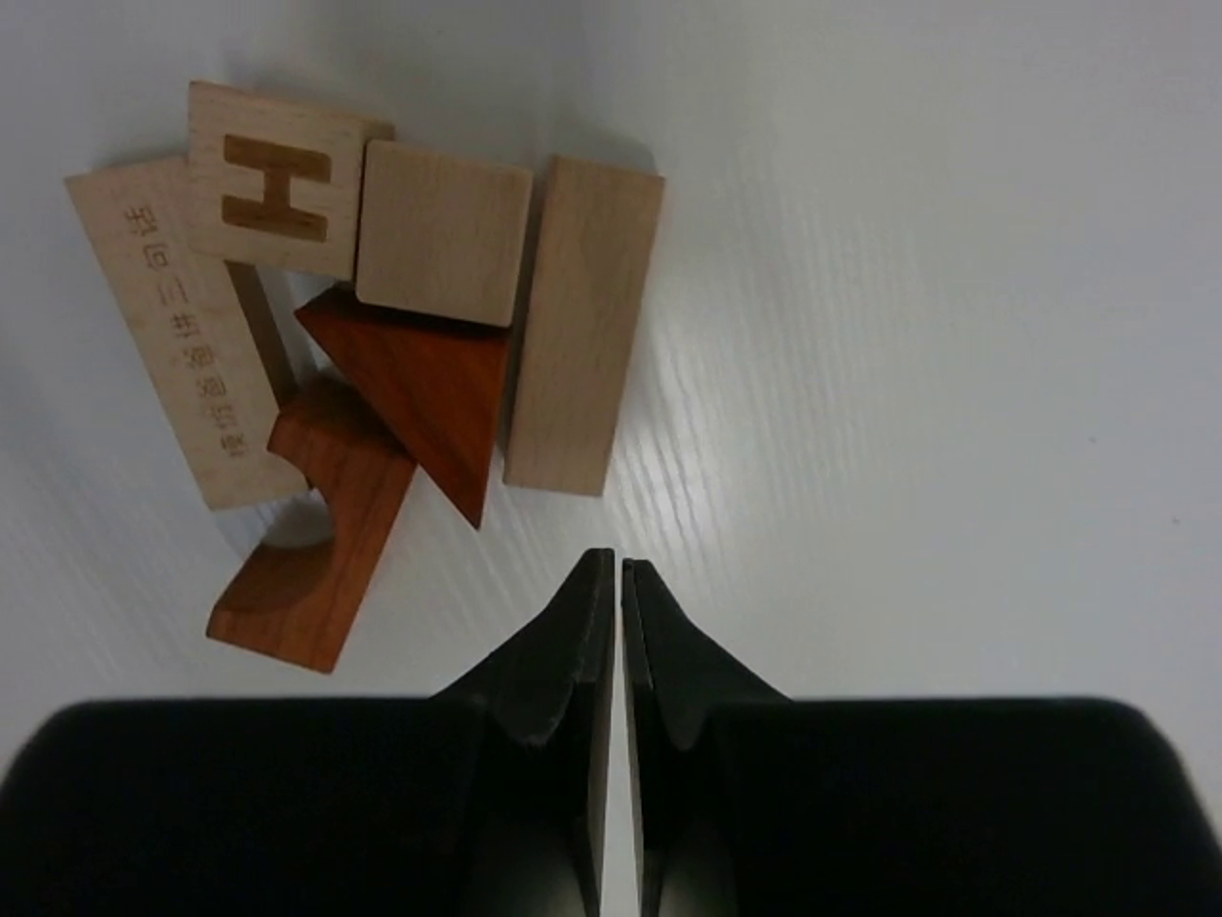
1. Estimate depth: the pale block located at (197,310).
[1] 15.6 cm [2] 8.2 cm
[1] 15.6 cm
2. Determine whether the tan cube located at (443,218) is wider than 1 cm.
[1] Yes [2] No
[1] Yes
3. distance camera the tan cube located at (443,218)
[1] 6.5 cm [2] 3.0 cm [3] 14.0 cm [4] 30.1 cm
[3] 14.0 cm
